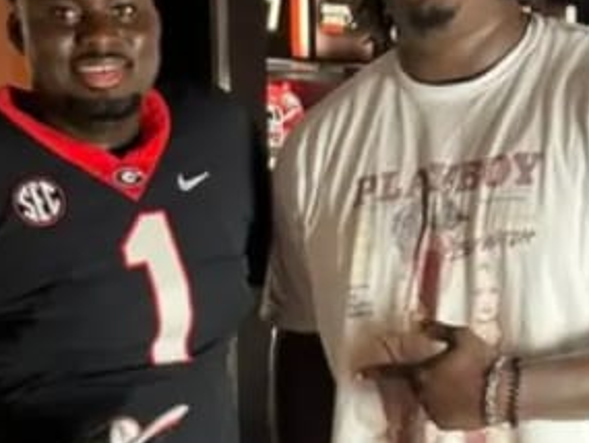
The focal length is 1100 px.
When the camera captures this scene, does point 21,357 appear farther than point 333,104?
No

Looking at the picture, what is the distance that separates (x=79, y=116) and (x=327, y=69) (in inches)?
128

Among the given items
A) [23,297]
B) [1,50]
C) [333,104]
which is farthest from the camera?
[1,50]

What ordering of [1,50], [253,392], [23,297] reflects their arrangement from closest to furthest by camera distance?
[23,297]
[253,392]
[1,50]

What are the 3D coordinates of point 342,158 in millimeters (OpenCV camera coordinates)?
(61, -81, 1408)

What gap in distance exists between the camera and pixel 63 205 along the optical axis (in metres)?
1.25

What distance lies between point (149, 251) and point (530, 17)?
57 cm

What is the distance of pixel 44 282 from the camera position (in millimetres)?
1237

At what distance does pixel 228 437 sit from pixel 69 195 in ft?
1.20

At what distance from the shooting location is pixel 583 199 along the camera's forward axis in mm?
1238

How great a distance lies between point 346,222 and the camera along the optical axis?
4.51ft

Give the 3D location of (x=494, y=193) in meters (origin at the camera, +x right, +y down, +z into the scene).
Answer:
(0.23, -0.03, 1.27)

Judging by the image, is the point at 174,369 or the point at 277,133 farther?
the point at 277,133

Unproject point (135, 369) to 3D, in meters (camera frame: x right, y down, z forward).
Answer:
(-0.18, 0.17, 1.27)

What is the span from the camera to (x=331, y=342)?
1412 mm

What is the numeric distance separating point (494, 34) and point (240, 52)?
2.66 metres

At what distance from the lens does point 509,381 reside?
117 cm

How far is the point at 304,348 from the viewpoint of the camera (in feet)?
5.12

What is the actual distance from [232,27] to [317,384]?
2.57 m

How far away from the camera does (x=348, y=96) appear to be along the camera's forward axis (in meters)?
1.46

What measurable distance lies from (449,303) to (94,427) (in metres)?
0.43

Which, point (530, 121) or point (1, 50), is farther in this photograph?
point (1, 50)

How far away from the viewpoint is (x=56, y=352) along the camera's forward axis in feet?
4.06
